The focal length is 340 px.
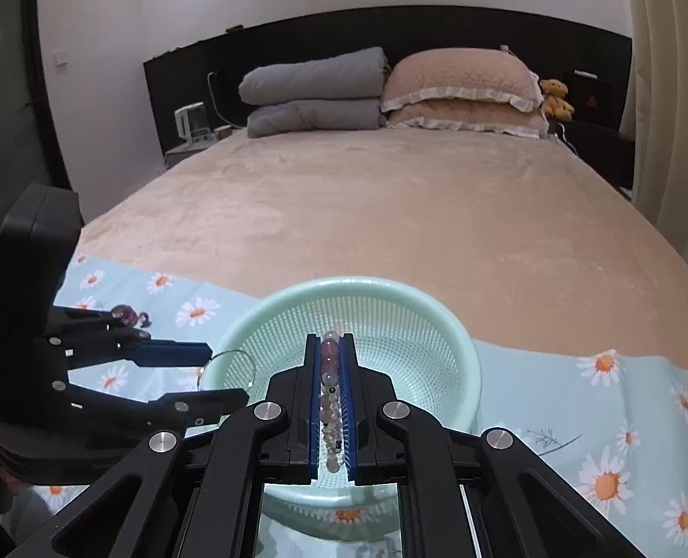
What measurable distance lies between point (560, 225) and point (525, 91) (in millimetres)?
859

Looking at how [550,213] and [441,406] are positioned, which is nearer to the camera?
[441,406]

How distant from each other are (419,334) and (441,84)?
1214 millimetres

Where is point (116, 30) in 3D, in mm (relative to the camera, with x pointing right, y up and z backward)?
(-1465, 1621, -1378)

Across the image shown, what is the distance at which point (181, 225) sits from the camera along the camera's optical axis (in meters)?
0.66

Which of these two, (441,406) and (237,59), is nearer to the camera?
(441,406)

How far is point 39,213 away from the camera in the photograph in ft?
0.23

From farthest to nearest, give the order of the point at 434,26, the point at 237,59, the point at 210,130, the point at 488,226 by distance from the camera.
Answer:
the point at 210,130, the point at 237,59, the point at 434,26, the point at 488,226

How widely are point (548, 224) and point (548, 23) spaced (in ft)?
4.72

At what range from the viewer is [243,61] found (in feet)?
5.22

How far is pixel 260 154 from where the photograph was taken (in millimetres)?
1090

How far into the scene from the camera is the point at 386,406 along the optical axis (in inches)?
3.21

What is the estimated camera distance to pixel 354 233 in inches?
21.79

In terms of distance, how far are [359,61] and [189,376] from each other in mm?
1338

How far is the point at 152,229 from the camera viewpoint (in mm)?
661

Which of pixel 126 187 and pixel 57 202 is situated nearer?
pixel 57 202

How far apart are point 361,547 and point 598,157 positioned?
1681 millimetres

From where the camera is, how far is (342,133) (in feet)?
4.08

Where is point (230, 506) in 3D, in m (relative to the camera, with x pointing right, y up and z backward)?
(-0.019, -0.041, -0.048)

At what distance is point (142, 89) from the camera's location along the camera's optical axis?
69.98 inches

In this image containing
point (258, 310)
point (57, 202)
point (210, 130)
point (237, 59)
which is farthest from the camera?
point (210, 130)

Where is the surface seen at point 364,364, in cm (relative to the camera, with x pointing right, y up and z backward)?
(2.2, -8.7, -33.4)

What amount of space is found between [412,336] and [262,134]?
1.32 m
